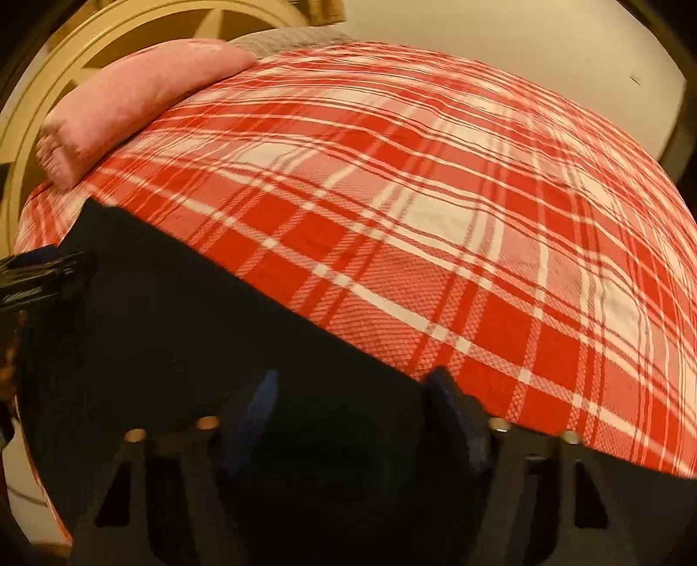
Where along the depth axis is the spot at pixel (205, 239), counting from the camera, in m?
0.154 m
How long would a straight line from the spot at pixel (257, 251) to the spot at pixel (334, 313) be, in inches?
2.4 in
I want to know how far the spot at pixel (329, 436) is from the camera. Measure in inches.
3.8 in
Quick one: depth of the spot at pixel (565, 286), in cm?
13.2 cm
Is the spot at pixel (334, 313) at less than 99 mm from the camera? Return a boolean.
False
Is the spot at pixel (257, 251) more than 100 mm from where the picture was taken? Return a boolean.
True
